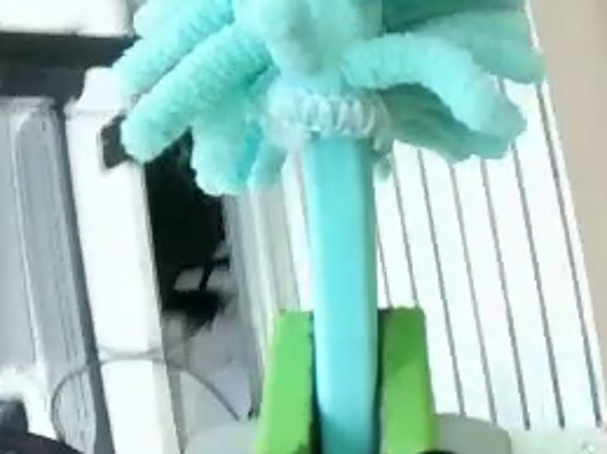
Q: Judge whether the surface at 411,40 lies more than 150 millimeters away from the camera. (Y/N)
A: N
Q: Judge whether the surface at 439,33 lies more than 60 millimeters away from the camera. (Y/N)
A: Y
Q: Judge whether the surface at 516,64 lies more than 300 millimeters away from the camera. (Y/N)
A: N
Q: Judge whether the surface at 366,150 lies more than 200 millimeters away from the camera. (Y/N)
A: N
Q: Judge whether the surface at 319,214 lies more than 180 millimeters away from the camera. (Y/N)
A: N
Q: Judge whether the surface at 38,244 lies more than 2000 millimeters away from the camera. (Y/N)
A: N
